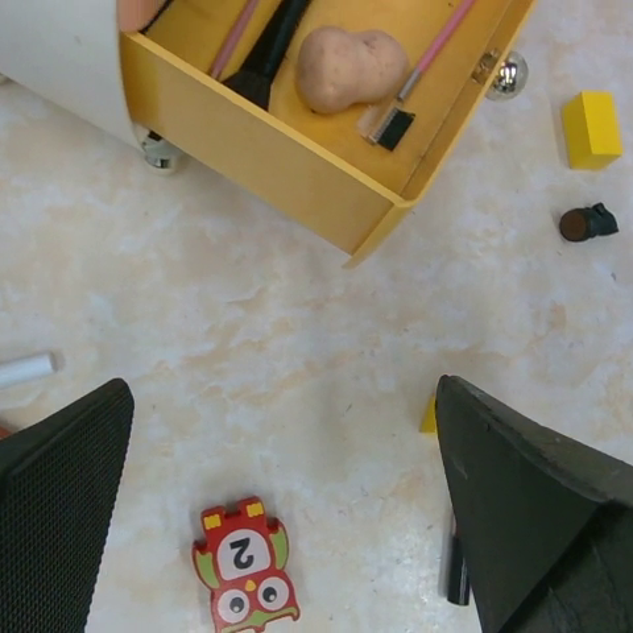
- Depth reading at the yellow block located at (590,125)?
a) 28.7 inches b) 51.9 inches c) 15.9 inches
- c)
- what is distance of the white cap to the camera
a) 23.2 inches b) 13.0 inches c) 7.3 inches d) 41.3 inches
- b)
